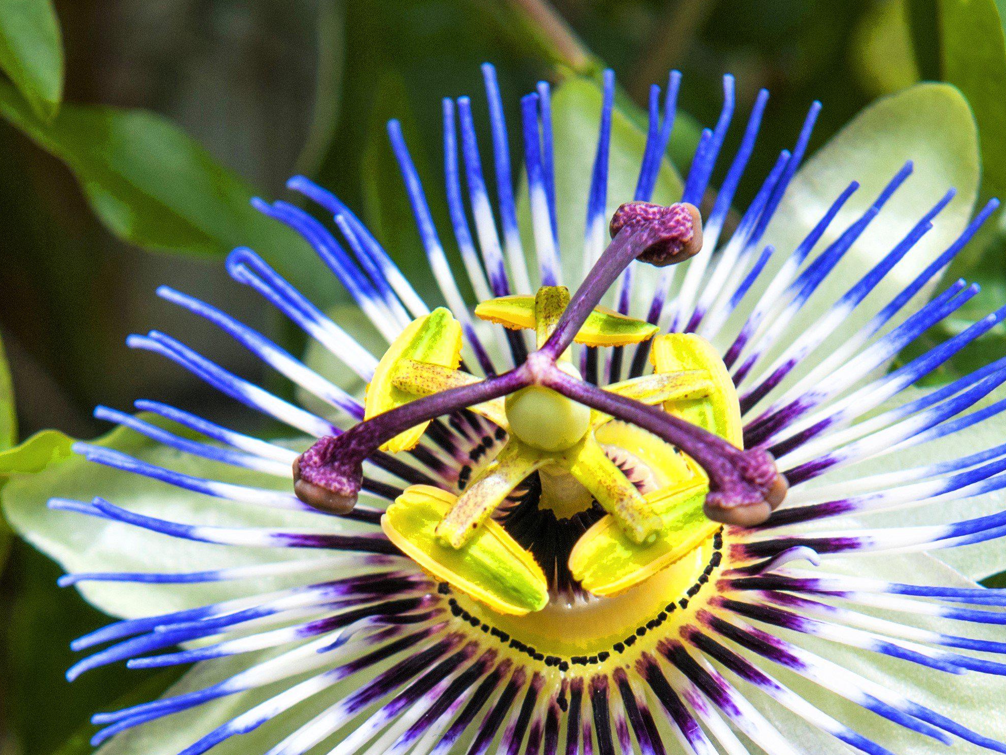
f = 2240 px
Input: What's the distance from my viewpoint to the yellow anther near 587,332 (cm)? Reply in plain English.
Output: Relative to the camera, the yellow anther near 587,332 sits at a depth of 14.2 centimetres.
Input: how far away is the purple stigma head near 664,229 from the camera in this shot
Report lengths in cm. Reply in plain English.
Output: The depth of the purple stigma head near 664,229 is 13.8 centimetres.
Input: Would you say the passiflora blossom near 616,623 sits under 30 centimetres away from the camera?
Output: yep
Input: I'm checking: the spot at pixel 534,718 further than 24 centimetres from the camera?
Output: nope
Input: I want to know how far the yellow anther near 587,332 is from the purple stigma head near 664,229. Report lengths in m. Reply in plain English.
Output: Straight-line distance, the yellow anther near 587,332 to the purple stigma head near 664,229: 0.008 metres.
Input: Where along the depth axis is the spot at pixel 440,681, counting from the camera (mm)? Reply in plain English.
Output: In this image, the depth of the spot at pixel 440,681 is roughly 146 millimetres.
